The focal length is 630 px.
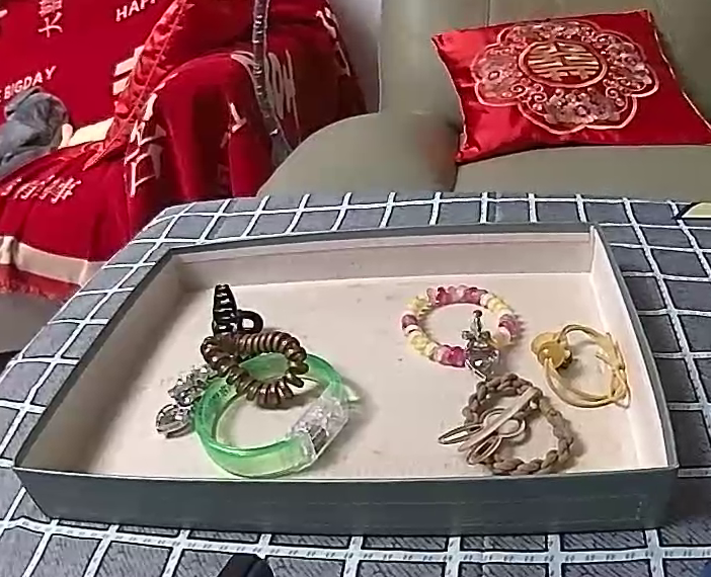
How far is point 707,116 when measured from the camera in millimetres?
1108

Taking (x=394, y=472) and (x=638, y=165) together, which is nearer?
(x=394, y=472)

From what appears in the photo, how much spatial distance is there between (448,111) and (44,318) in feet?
3.00

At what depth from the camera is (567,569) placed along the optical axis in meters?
0.21

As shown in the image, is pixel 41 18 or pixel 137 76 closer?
pixel 137 76

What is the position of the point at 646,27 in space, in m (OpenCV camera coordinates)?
(0.522, -0.527, 1.034)

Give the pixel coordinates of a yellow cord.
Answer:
[586, 366]

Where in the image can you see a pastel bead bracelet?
[459, 321]

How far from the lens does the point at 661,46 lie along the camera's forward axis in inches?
42.89

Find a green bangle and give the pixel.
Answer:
[271,416]

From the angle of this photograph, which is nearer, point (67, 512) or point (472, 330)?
point (67, 512)

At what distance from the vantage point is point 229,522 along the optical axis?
0.25 metres

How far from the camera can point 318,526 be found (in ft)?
0.78

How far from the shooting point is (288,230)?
1.721 ft

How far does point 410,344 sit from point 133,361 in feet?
0.57

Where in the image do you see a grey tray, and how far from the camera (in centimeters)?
(346, 502), 22.6 centimeters

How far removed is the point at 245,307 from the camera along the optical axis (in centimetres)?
40.9

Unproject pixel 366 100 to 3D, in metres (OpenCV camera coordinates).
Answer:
(0.014, -0.531, 1.713)

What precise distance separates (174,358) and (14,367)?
13.6cm

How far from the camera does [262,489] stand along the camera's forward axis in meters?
0.23

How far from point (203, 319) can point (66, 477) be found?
170mm

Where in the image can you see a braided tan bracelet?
(517, 432)

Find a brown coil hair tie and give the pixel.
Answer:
(255, 357)
